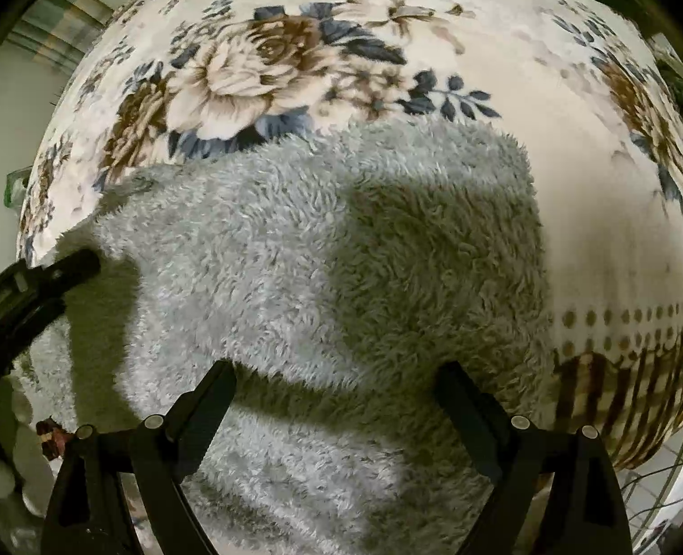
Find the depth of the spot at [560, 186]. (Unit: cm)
I'd say 15.4 centimetres.
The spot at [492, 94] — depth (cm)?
About 16.8 centimetres from the camera.
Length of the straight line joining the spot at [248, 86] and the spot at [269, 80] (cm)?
About 2.4 centimetres.
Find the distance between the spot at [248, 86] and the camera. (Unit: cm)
I'd estimate 22.0 centimetres.
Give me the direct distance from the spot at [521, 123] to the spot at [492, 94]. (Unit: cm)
Best guess: 3.6 centimetres.
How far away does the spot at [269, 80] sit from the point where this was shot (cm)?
It's roughly 21.6 centimetres from the lens.
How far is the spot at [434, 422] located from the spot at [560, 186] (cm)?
Approximately 19.2 centimetres.
